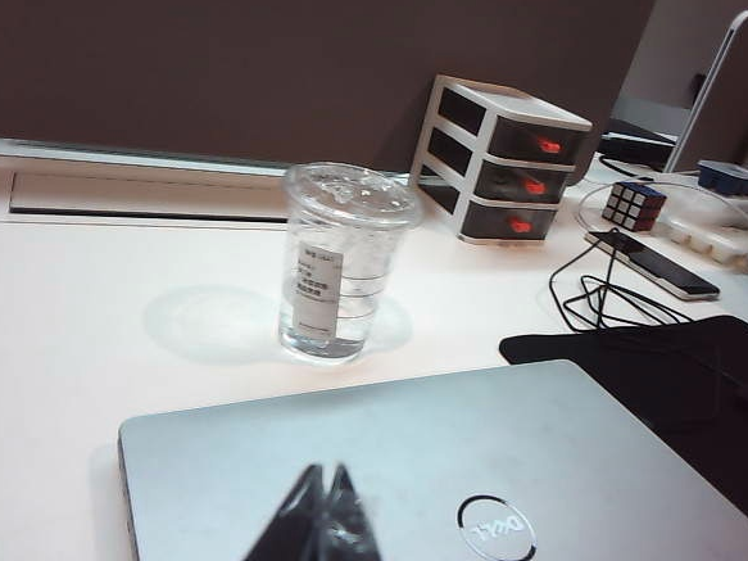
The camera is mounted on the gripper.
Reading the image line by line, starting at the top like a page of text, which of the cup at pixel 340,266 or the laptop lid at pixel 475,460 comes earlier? The cup
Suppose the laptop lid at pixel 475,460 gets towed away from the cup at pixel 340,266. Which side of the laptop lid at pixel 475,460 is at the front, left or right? Right
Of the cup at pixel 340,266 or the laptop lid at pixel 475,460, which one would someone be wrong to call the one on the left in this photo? The laptop lid
